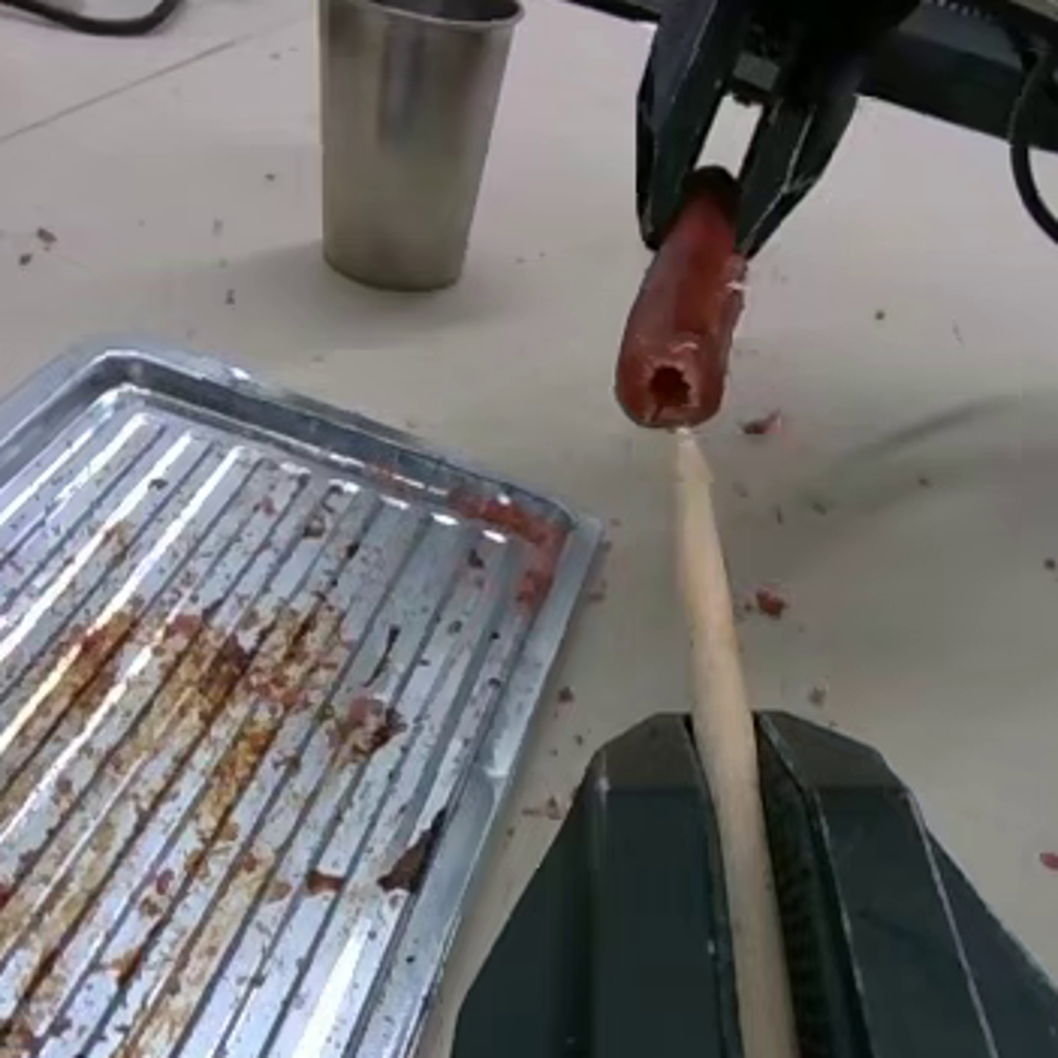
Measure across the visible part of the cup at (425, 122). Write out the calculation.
True span ≈ 5.5 cm
Endpoints: (321, 122), (492, 122)
Apparent span = 492 - 321 = 171 px
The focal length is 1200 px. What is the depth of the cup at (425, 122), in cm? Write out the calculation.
Distance = focal length · true span / apparent span = 1200 · 5.5 / 171 = 38.6 cm
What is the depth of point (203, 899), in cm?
21.2
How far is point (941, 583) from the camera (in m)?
0.345
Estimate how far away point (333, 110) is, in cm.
37.6
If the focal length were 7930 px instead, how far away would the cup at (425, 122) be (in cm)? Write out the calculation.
Distance = focal length · true span / apparent span = 7930 · 5.5 / 171 = 255.1 cm
